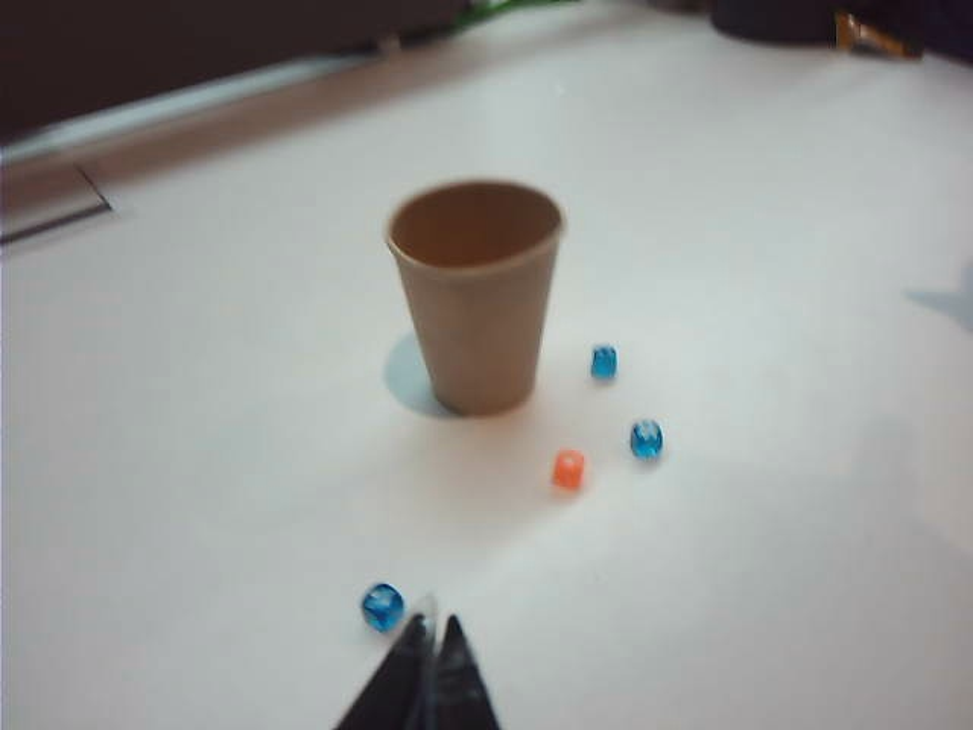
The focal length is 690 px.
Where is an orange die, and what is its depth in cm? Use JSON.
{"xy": [569, 463], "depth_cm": 29.0}
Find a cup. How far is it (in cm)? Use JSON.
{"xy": [475, 244], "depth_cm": 32.7}
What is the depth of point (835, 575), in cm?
26.0
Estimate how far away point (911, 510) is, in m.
0.280
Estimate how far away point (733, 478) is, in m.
0.296
